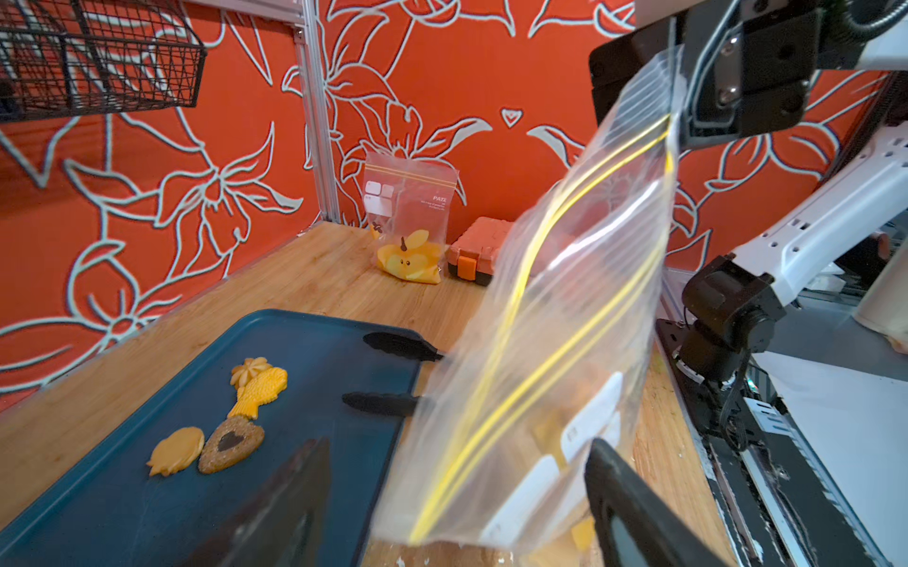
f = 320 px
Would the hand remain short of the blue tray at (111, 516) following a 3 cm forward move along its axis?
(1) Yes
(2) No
1

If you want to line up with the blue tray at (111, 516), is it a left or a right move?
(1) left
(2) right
1

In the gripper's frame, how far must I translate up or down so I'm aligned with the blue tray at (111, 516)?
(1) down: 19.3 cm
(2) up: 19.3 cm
1

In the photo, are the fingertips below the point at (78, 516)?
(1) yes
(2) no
2

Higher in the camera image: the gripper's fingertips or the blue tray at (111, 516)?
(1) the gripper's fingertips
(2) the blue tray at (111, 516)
1

